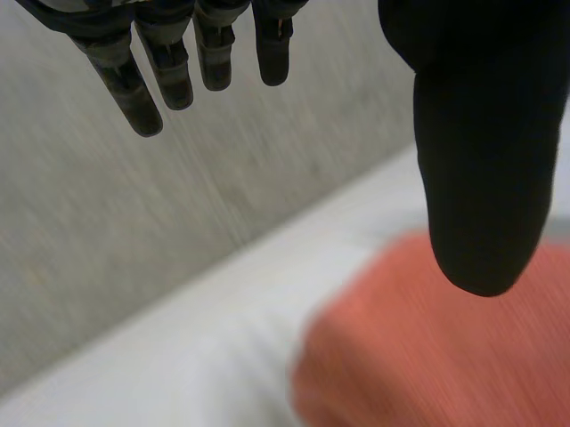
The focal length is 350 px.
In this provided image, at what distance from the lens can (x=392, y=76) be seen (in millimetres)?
800

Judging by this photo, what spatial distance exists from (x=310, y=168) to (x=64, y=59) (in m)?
0.459

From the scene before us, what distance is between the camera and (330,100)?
735 millimetres

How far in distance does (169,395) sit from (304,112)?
55.0cm

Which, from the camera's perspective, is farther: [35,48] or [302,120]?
[302,120]

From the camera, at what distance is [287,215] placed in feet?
2.345

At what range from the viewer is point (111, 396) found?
1.395ft

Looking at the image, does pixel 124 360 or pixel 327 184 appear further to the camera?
pixel 327 184

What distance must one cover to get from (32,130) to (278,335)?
47.4cm

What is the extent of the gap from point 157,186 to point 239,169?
151 mm

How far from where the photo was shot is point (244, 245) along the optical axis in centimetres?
68.2

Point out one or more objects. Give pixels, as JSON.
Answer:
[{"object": "orange cloth", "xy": [445, 357]}]

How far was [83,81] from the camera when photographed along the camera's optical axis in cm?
54.3

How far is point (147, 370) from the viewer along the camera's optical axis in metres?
0.442

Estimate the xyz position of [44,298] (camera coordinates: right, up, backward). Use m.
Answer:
(-0.381, -0.130, -0.549)

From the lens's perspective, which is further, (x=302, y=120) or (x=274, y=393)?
(x=302, y=120)

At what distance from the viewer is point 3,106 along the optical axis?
19.83 inches

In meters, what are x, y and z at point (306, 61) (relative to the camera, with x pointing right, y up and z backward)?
(0.042, 0.313, -0.703)
